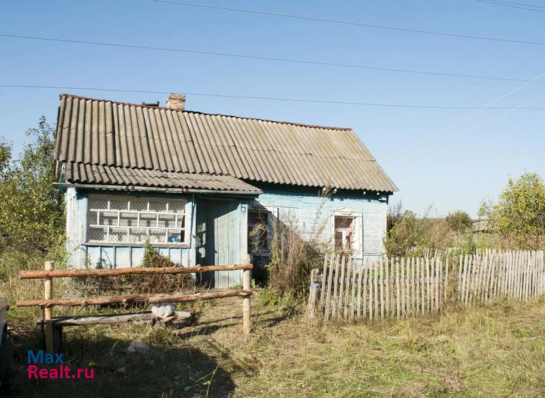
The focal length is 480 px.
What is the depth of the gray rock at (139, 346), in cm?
639.8
